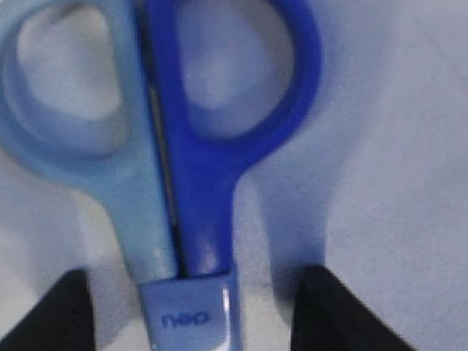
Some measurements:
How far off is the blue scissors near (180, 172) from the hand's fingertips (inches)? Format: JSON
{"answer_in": 1.1}
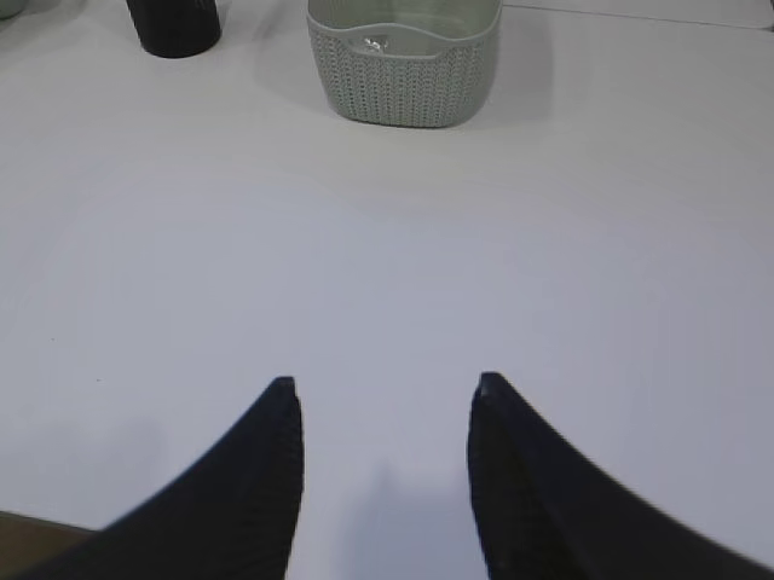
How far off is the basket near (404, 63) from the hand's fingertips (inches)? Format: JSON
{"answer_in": 15.3}
